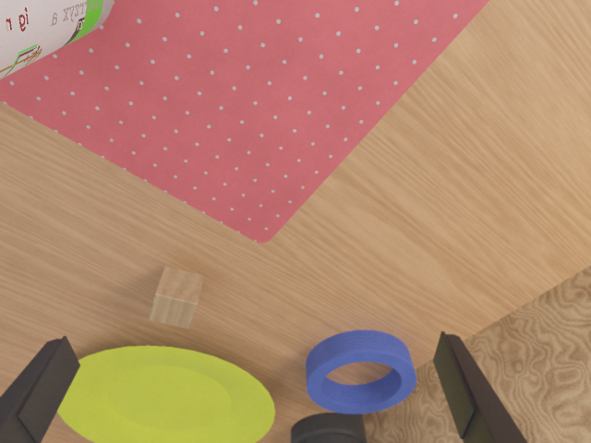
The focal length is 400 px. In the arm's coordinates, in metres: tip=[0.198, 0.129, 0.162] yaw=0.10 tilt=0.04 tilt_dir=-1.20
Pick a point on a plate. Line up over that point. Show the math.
Plate: pixel (165, 399)
Going straight down, the gripper lands at: (272, 106)
Error right in the picture ~ -0.126 m
Error up in the picture ~ -0.311 m
Picture right, in the arm's axes = (cos(yaw), sin(yaw)) = (cos(0.10), sin(0.10)) = (0.995, 0.100)
Picture up, in the arm's axes = (-sin(yaw), cos(yaw)) = (-0.100, 0.995)
Move = error right * picture right + error up * picture up = -0.126 * (0.995, 0.100) + (-0.311) * (-0.100, 0.995) = (-0.094, -0.322) m
Target = tip + move = (0.198, 0.129) + (-0.094, -0.322) = (0.104, -0.193) m
Length of the move = sqrt((-0.094)**2 + (-0.322)**2) = 0.335 m
Lined up before the move (within 0.02 m)? 0.335 >= 0.02, so no
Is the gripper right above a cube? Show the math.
Cube: pixel (176, 297)
Going straight down, the gripper lands at: (272, 106)
Error right in the picture ~ -0.075 m
Error up in the picture ~ -0.131 m
Picture right, in the arm's axes = (cos(yaw), sin(yaw)) = (cos(0.10), sin(0.10)) = (0.995, 0.100)
Picture up, in the arm's axes = (-sin(yaw), cos(yaw)) = (-0.100, 0.995)
Move = error right * picture right + error up * picture up = -0.075 * (0.995, 0.100) + (-0.131) * (-0.100, 0.995) = (-0.062, -0.138) m
Target = tip + move = (0.198, 0.129) + (-0.062, -0.138) = (0.136, -0.009) m
Length of the move = sqrt((-0.062)**2 + (-0.138)**2) = 0.151 m
Lined up (within 0.02 m)? 0.151 >= 0.02, so no
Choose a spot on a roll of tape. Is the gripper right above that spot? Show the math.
Roll of tape: pixel (355, 352)
Going straight down, the gripper lands at: (272, 106)
Error right in the picture ~ 0.063 m
Error up in the picture ~ -0.211 m
Picture right, in the arm's axes = (cos(yaw), sin(yaw)) = (cos(0.10), sin(0.10)) = (0.995, 0.100)
Picture up, in the arm's axes = (-sin(yaw), cos(yaw)) = (-0.100, 0.995)
Move = error right * picture right + error up * picture up = 0.063 * (0.995, 0.100) + (-0.211) * (-0.100, 0.995) = (0.084, -0.204) m
Target = tip + move = (0.198, 0.129) + (0.084, -0.204) = (0.282, -0.075) m
Length of the move = sqrt(0.084**2 + (-0.204)**2) = 0.221 m
Lined up (within 0.02 m)? 0.221 >= 0.02, so no
